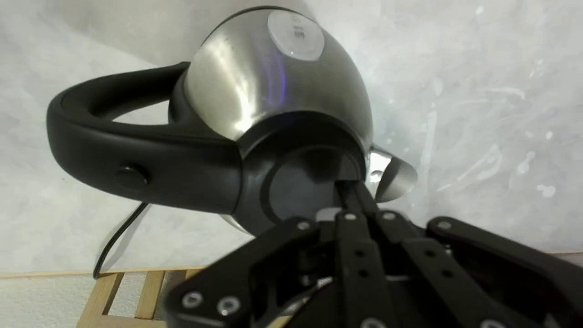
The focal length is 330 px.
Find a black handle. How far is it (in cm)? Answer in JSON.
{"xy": [169, 164], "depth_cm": 16.2}
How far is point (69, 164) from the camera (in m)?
0.174
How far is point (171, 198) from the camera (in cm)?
17.1
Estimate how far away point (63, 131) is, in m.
0.168
